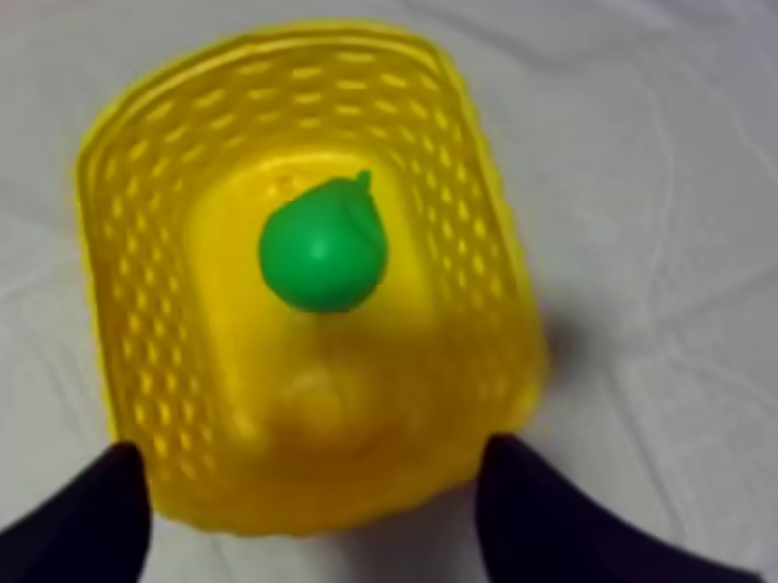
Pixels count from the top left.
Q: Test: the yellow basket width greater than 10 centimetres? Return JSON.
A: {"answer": true}
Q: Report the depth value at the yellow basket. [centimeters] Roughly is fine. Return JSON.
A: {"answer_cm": 31}
